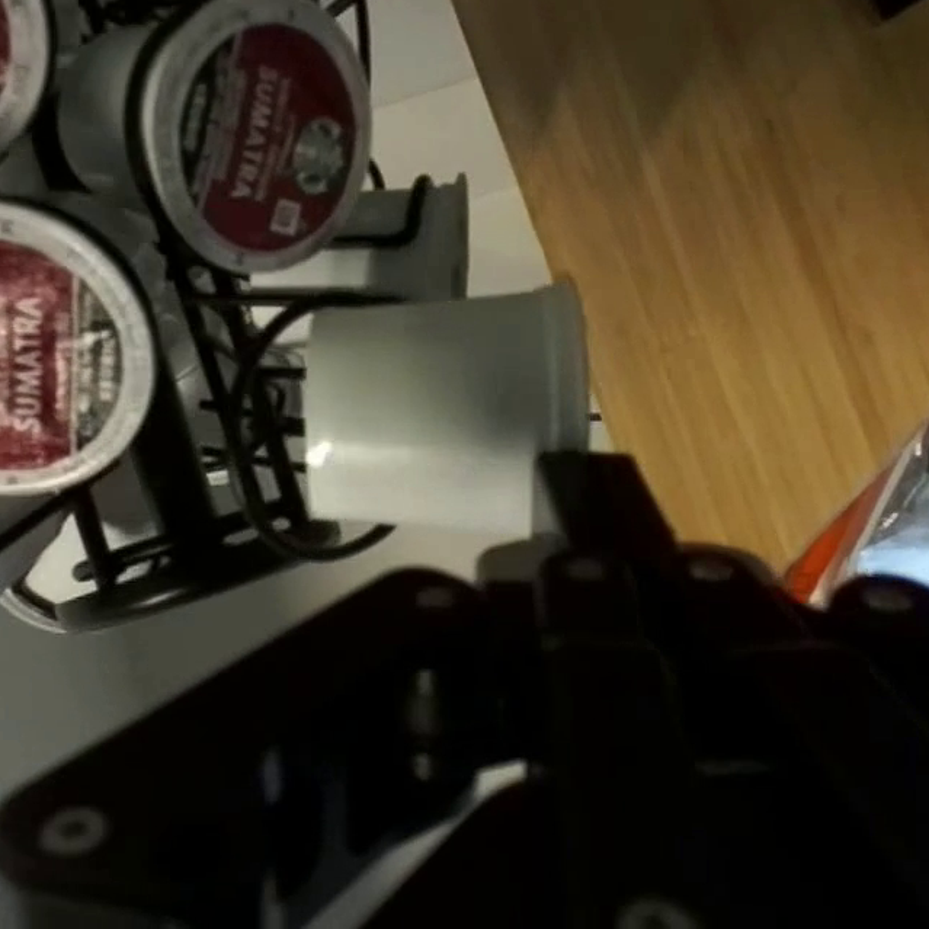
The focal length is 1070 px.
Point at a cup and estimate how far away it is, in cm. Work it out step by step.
Location: (448, 381)
Endpoints: (305, 420), (589, 408)
Size in the image = √((589 - 305)² + (420 - 408)²) = 284 px
Physical size ≈ 4.8 cm
Distance from the camera = focal length · physical size / size in the image = 1070 · 4.8 / 284 = 18.1 cm
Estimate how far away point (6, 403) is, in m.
0.178
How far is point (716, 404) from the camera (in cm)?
31.7
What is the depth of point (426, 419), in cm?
17.8
